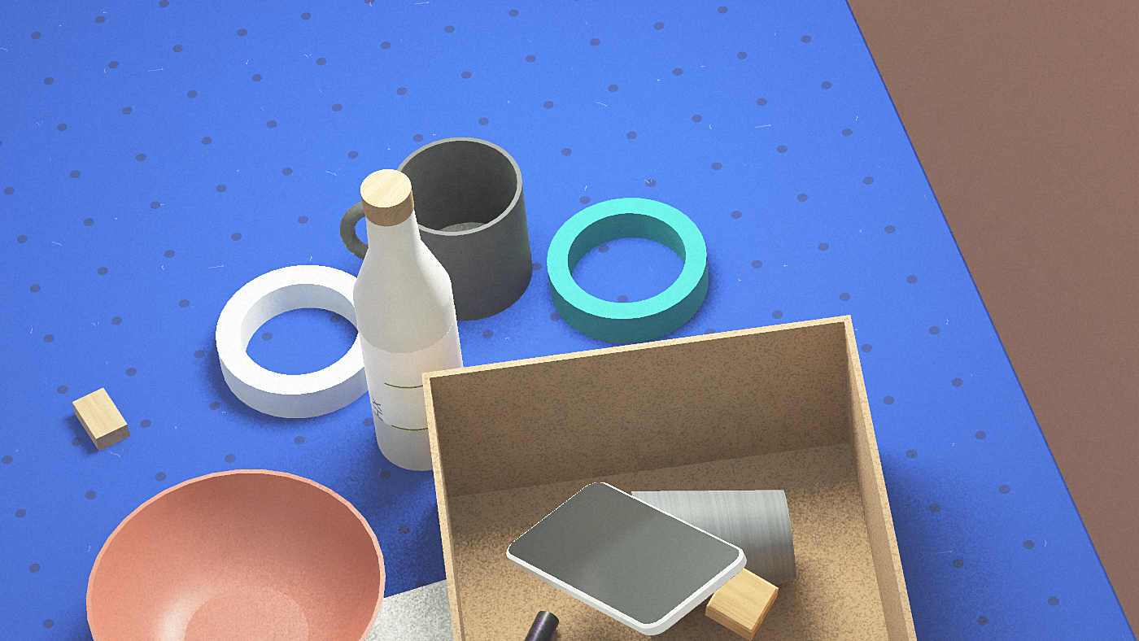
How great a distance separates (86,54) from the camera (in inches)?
121.12

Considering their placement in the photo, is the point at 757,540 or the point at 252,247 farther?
the point at 252,247

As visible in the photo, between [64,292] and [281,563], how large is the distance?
0.282 m

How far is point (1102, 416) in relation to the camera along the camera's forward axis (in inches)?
157.23

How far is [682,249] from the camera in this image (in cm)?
290.4

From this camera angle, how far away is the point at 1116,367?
402.9 cm

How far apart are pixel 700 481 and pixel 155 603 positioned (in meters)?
0.343

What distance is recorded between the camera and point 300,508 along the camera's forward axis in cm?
276.3

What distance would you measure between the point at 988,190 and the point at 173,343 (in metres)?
1.429

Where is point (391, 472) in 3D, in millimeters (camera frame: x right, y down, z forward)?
(-111, 95, 2823)

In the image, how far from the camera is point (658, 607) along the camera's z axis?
257.9 centimetres

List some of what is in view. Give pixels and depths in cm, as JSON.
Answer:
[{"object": "mug", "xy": [466, 222], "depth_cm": 294.6}]

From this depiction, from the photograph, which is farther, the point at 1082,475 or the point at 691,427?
the point at 1082,475

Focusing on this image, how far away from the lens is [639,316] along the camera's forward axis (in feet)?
9.377

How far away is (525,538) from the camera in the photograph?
8.831 feet

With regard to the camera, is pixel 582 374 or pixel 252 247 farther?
pixel 252 247

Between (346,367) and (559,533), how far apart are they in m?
0.235

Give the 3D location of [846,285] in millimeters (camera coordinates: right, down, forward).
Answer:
(177, -22, 2893)
